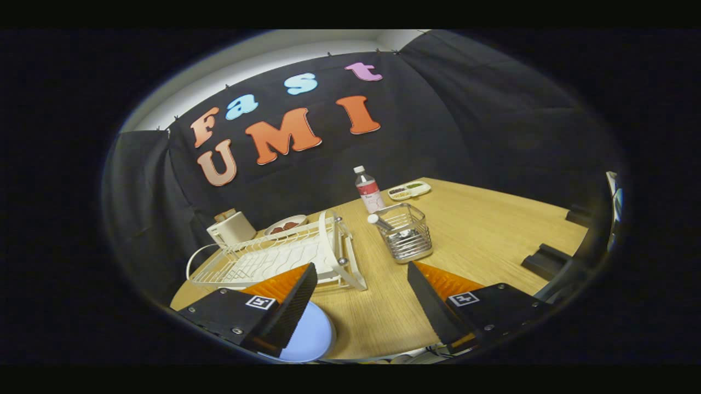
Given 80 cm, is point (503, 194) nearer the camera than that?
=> yes
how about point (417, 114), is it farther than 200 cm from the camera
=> no
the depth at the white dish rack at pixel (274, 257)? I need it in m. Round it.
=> 0.46 m
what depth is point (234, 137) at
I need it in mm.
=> 723 mm
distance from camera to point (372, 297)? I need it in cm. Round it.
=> 22 cm
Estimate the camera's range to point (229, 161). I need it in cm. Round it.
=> 76 cm
